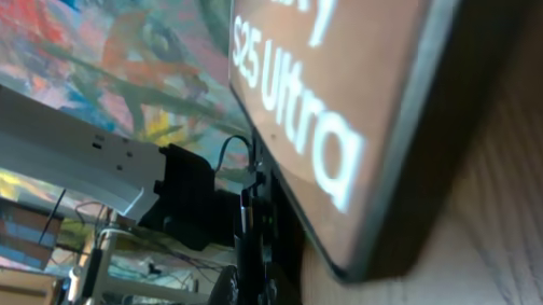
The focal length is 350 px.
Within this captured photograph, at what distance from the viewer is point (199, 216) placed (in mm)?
352

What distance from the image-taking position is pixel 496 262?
227 millimetres

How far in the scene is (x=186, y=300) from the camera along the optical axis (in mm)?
1598

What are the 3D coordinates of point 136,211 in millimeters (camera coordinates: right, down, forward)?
(-127, 56, 317)

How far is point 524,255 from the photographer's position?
216 millimetres

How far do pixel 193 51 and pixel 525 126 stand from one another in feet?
2.779

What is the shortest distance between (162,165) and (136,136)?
3.385ft

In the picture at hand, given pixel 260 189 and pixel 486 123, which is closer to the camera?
pixel 486 123

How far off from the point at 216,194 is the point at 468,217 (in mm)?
232

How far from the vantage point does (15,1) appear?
2.674ft

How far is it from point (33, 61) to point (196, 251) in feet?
3.085

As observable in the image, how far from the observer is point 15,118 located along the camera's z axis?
10.17 inches

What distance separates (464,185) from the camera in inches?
10.25

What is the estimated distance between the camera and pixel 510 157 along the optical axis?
9.54 inches

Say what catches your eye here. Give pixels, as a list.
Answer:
- plug (249,224)

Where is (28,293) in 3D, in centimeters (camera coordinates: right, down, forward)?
(-231.4, 134.5, 308.0)

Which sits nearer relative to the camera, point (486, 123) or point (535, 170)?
point (535, 170)

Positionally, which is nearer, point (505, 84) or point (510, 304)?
point (510, 304)
